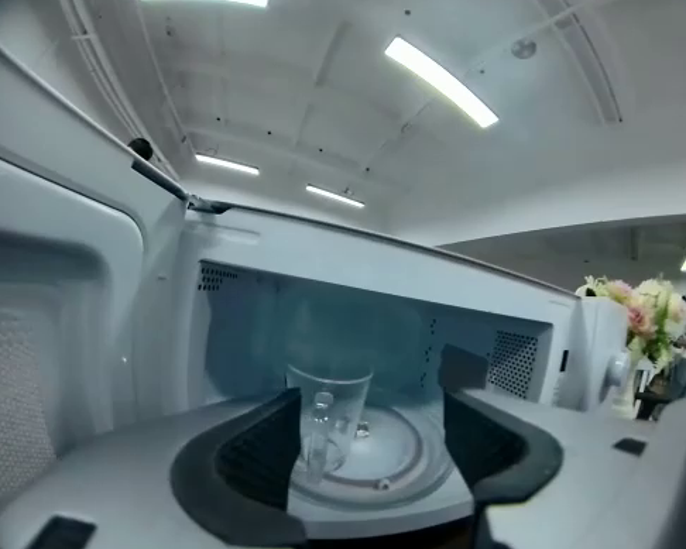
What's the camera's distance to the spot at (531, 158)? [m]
2.04

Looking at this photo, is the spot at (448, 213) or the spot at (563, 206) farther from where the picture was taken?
spot at (448, 213)

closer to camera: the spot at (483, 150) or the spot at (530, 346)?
spot at (530, 346)

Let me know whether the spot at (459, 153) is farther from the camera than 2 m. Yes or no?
Yes.

